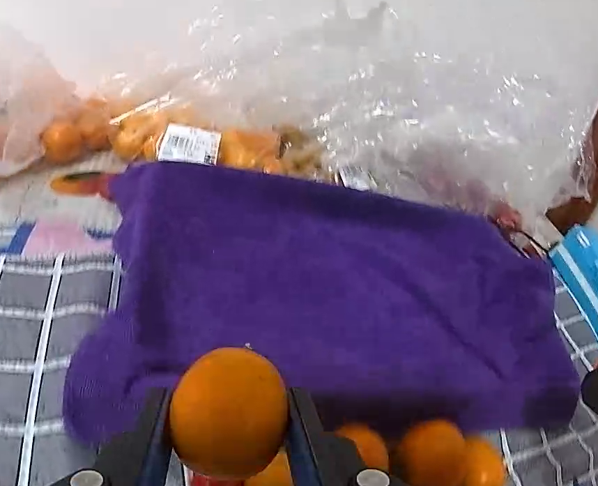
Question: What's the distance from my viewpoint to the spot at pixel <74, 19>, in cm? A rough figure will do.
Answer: 36

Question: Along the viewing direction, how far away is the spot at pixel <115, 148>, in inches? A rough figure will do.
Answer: 15

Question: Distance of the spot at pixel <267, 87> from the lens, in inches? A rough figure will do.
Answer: 15

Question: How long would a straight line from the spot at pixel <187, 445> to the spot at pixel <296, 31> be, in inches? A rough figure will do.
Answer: 15

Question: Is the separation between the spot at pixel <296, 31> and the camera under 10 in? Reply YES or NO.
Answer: NO.

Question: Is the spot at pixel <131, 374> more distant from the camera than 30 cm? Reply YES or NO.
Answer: NO.

